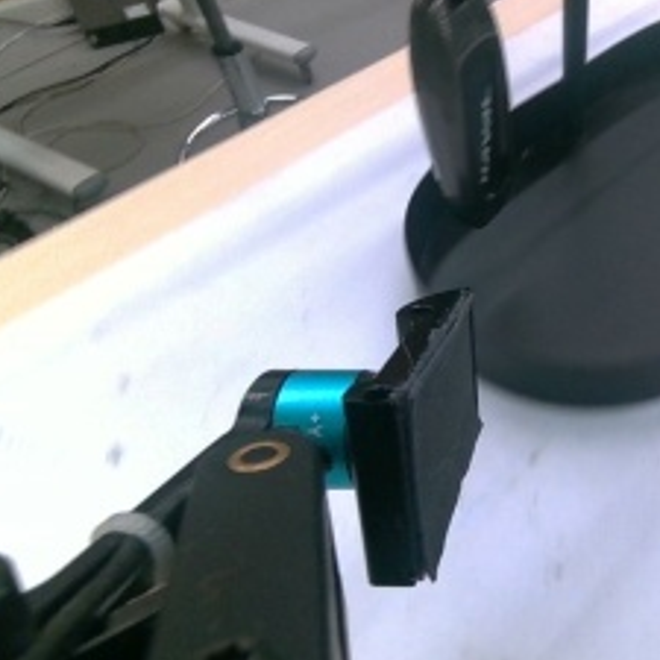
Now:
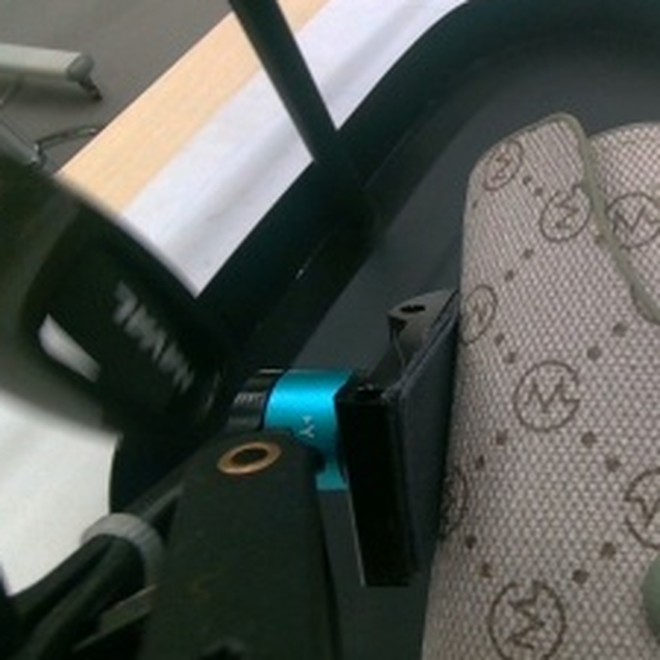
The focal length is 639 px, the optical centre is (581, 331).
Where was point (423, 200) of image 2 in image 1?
[616, 134]
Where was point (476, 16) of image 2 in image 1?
out of view
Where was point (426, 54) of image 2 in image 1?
[644, 40]
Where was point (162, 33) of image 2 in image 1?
[373, 43]
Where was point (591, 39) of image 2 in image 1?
out of view
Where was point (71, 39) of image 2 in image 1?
[303, 34]
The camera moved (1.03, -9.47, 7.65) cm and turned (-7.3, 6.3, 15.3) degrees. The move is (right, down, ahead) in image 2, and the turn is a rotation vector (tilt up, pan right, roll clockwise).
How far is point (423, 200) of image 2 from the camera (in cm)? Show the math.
In image 1: (616, 134)
Lens distortion: small
Corrected for the turn = (616, 134) rotated by (7.3, -6.3, -15.3) degrees = (479, 48)
Parallax in y = 48 − 200 = -152 px
Pixels from centre = 48 − 331 = -283 px
Depth = (focal length × move down − pixels from centre × move ahead) ÷ parallax = (639 × (-9.47) − (-283) × 7.65) ÷ (-152) = (-6051.33 − (-2164.95)) ÷ (-152) = -3886.38 ÷ (-152) = 25.6 cm
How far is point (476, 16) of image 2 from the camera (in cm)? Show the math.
In image 1: out of view, so can't triangulate
Depth ≈ 27.6 cm
